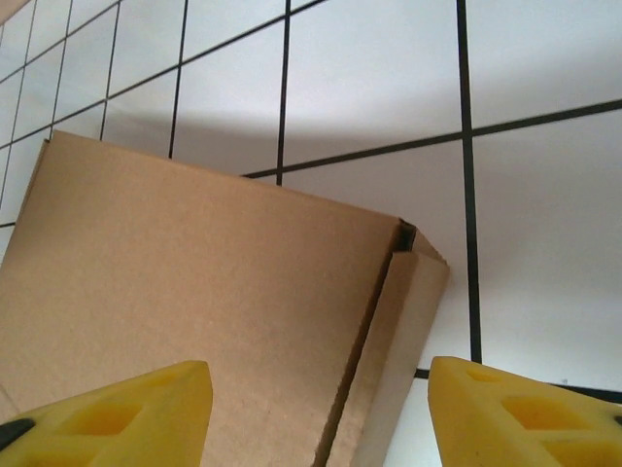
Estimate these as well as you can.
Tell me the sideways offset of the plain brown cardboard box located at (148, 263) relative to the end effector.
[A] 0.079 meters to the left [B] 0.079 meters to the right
[A] 0.079 meters to the left
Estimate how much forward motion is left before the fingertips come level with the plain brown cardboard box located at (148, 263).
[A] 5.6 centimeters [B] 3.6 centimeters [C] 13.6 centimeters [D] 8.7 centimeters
[D] 8.7 centimeters
